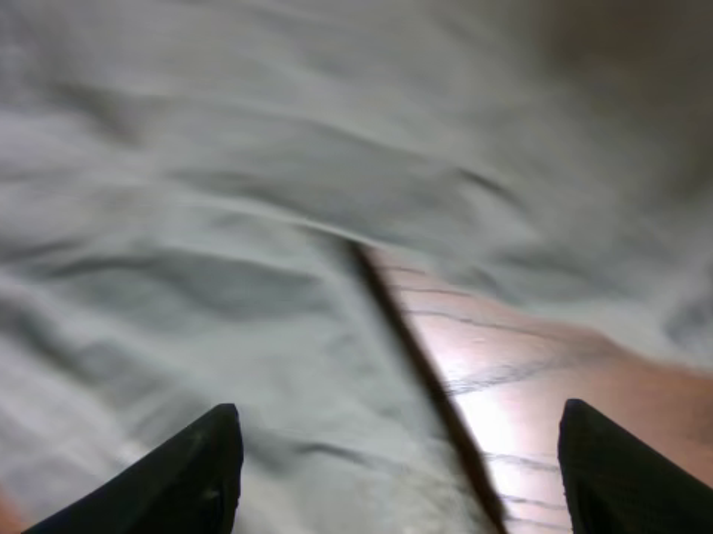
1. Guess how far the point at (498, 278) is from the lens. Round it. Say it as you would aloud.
twenty-one centimetres
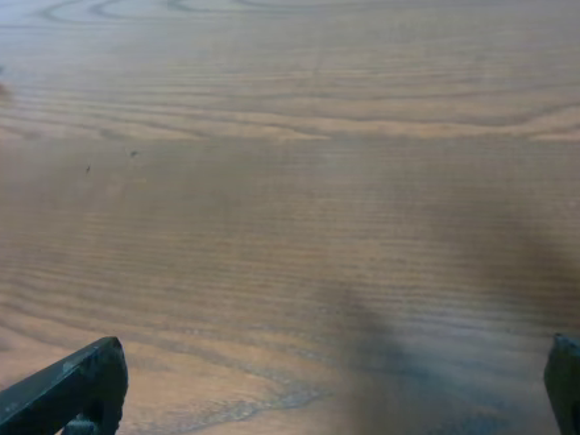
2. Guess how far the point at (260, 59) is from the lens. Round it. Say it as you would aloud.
forty-one centimetres
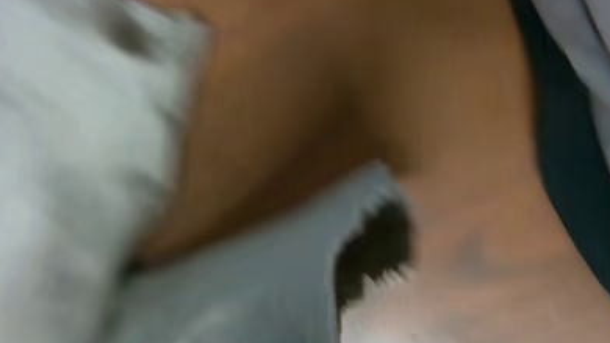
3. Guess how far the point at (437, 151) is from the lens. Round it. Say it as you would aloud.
thirty-four centimetres
